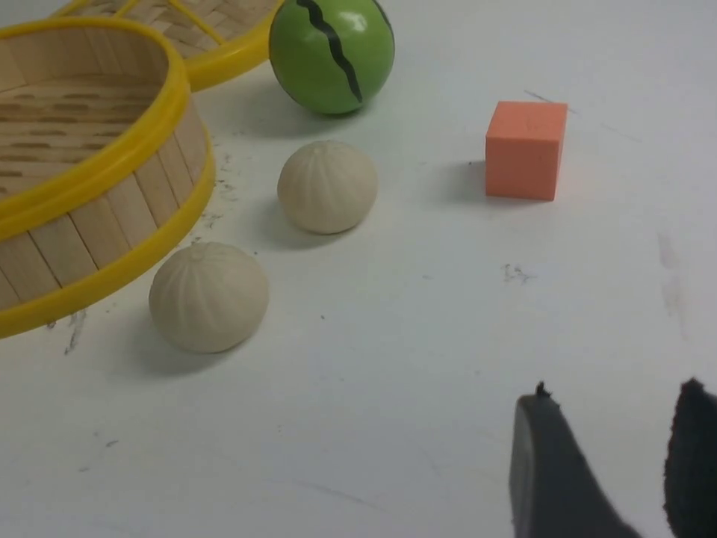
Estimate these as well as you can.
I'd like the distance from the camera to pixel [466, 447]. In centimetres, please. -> 24.1 cm.
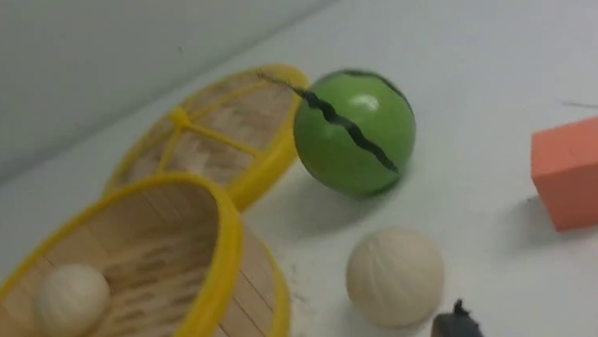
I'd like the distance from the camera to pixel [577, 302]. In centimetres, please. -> 31.7 cm.
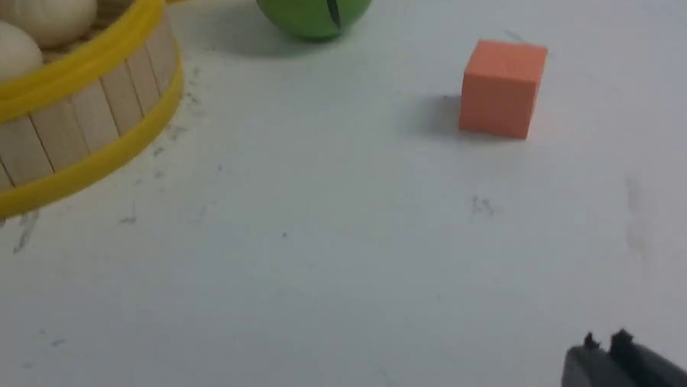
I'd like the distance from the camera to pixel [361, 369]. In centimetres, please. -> 24.6 cm.
